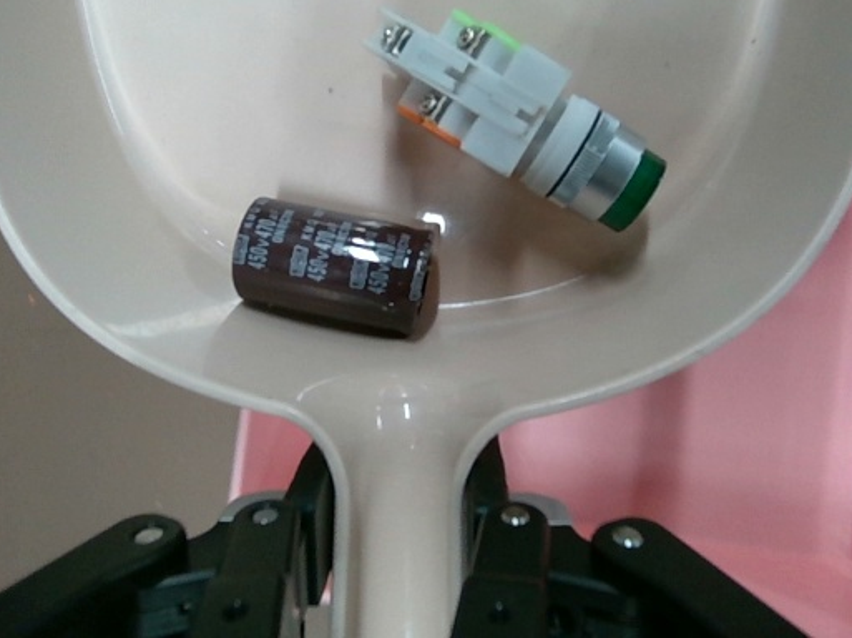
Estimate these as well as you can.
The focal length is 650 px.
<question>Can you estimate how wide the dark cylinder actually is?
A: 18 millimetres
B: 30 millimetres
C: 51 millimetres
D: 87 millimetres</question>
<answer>B</answer>
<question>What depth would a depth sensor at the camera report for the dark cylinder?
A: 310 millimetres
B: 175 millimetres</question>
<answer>B</answer>
